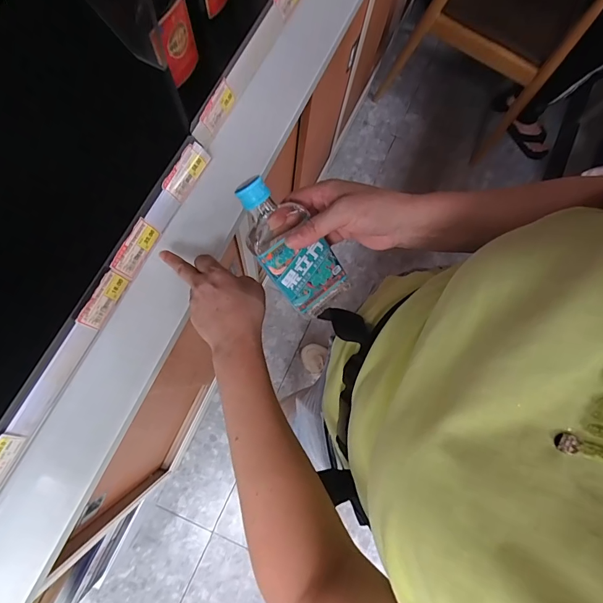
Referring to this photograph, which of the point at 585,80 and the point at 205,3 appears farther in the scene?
the point at 585,80

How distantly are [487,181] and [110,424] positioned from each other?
1598 mm

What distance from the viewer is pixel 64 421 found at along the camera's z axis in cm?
42.3

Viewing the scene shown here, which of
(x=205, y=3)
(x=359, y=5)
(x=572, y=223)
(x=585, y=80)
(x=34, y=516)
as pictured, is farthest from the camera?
(x=585, y=80)

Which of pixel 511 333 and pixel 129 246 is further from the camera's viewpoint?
pixel 129 246

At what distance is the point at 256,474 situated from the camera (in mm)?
283

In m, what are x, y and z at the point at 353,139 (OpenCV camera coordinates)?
(0.220, -0.685, 1.523)

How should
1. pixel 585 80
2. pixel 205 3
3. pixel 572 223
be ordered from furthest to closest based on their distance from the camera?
pixel 585 80
pixel 205 3
pixel 572 223

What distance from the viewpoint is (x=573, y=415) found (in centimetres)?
15.9

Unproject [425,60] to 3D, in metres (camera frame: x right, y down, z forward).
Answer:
(0.507, -0.979, 1.468)

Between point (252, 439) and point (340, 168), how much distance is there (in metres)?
1.289

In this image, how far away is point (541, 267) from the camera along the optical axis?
7.79 inches

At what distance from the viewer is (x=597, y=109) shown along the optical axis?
1.457 metres

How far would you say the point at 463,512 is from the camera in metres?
0.158

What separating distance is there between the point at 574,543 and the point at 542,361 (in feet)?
0.240

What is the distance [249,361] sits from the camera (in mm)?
331

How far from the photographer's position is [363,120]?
1.491 meters

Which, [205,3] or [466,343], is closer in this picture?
[466,343]

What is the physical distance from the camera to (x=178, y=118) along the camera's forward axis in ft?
1.483

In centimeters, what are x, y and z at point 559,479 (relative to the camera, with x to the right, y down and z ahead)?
(10.6, 7.3, 14.8)

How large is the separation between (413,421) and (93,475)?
401mm

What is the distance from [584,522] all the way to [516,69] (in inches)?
55.63

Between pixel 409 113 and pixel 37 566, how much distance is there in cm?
174.0
